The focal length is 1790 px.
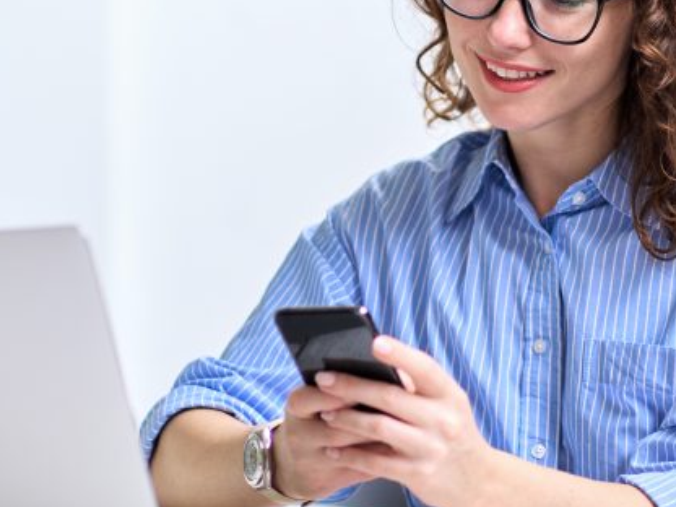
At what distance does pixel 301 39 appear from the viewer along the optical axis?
3.68 m

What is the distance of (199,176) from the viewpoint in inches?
142

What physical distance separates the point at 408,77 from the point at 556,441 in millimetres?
2313

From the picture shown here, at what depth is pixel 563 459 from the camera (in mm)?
1503

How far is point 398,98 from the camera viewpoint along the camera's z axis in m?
3.73

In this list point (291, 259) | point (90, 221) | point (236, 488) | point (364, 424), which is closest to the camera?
point (364, 424)

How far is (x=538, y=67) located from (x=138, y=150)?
213 cm

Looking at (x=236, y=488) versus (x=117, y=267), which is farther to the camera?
(x=117, y=267)

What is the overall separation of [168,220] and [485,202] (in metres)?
2.02

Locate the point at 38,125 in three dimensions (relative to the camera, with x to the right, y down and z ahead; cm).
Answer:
(-55, -24, 331)

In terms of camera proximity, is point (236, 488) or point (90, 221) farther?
point (90, 221)

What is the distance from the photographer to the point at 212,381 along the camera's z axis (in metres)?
1.58

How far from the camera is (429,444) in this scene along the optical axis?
1175 mm

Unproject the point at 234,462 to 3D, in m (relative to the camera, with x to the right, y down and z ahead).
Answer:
(-0.08, 0.16, 1.41)

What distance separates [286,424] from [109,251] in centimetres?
210

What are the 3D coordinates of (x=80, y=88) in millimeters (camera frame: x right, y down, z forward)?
(-477, -306, 3334)

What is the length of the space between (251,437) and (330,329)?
0.32 meters

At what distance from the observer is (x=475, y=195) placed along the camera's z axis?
5.31ft

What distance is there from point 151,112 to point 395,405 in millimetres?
2494

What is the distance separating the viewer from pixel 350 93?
12.2ft

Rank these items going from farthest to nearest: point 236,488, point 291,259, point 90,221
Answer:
point 90,221, point 291,259, point 236,488

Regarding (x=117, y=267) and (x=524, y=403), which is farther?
(x=117, y=267)

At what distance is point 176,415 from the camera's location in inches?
60.5
